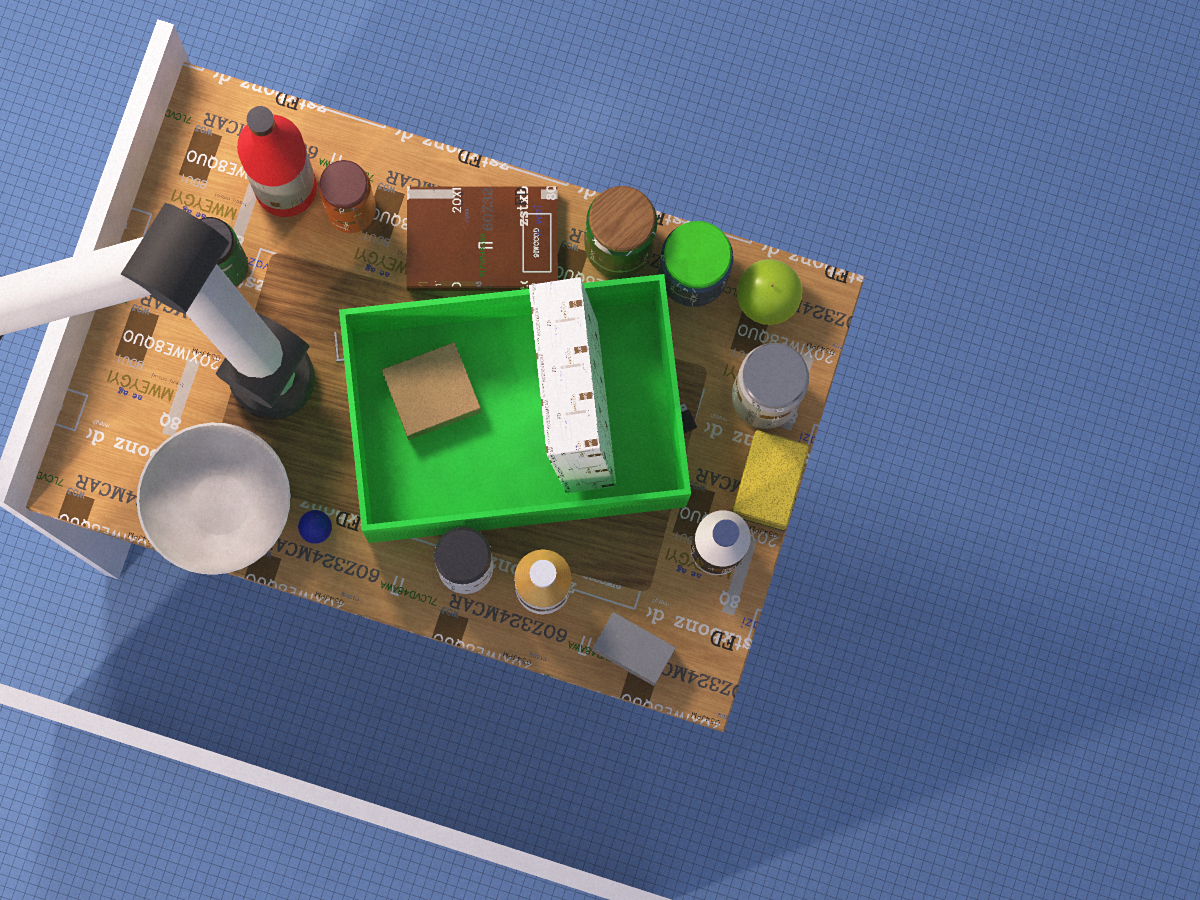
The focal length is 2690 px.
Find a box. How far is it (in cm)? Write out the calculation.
Position in the image: (431, 391)
Edges: (395, 404), (467, 377)
Apparent size = √((467 - 395)² + (404 - 377)²) = 77 px
Physical size ≈ 9.1 cm
Depth = focal length × physical size / apparent size = 2690 × 9.1 / 77 = 317.9 cm
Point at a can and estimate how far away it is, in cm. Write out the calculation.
Position in the image: (464, 560)
Edges: (463, 527), (463, 593)
Apparent size = 593 - 527 = 66 px
Physical size ≈ 7.9 cm
Depth = focal length × physical size / apparent size = 2690 × 7.9 / 66 = 322.0 cm
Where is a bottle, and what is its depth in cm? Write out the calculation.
Position in the image: (720, 542)
Edges: (696, 530), (744, 555)
Apparent size = √((744 - 696)² + (555 - 530)²) = 54 px
Physical size ≈ 6.2 cm
Depth = focal length × physical size / apparent size = 2690 × 6.2 / 54 = 308.9 cm
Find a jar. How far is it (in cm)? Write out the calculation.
Position in the image: (347, 196)
Edges: (322, 202), (371, 190)
Apparent size = √((371 - 322)² + (202 - 190)²) = 50 px
Physical size ≈ 5.9 cm
Depth = focal length × physical size / apparent size = 2690 × 5.9 / 50 = 317.4 cm
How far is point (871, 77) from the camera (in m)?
4.063
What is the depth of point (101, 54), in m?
4.043
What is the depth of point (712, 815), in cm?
389.1
